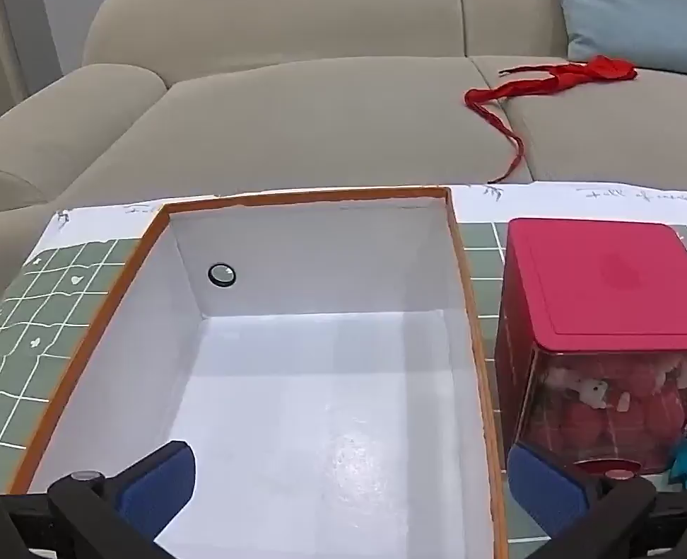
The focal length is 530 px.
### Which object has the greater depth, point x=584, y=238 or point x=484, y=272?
Point x=484, y=272.

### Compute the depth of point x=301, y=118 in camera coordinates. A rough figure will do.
834 mm.

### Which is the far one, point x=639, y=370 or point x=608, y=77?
Point x=608, y=77.

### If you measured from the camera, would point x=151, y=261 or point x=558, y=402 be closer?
Point x=558, y=402.

